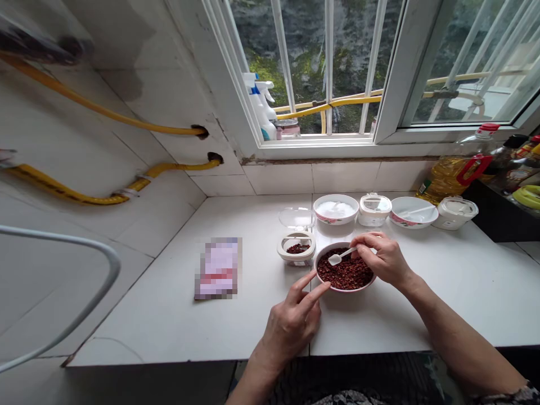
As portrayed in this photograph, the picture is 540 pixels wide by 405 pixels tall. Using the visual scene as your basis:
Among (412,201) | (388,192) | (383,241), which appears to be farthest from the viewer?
(388,192)

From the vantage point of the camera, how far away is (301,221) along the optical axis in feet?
1.639

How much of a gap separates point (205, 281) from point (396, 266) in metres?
0.414

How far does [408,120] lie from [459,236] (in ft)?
1.390

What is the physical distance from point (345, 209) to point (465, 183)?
32.5 cm

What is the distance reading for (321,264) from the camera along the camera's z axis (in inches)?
13.57

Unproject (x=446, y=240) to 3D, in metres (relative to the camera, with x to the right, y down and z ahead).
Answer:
(0.433, 0.126, 0.333)

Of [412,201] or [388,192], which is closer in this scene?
[412,201]

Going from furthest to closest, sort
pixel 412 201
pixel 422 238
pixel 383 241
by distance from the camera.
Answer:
pixel 412 201, pixel 422 238, pixel 383 241

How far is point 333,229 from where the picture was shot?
47.3cm

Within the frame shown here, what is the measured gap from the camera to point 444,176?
34.8 centimetres

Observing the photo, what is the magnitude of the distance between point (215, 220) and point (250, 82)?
488mm

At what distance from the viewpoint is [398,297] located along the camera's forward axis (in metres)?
0.271

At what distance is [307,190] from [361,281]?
38.9 cm

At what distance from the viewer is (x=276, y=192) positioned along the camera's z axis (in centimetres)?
62.1

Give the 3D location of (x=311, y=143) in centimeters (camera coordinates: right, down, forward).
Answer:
(12.3, -23.5, 51.4)

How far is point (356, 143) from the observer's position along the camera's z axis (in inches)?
17.97

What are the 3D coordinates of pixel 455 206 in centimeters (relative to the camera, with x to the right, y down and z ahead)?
(43.1, 1.2, 31.0)

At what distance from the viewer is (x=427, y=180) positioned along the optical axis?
40.1 centimetres

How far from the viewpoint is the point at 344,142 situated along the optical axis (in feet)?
1.556

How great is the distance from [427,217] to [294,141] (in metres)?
0.473

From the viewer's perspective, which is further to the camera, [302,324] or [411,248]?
[411,248]

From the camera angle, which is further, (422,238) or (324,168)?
(324,168)
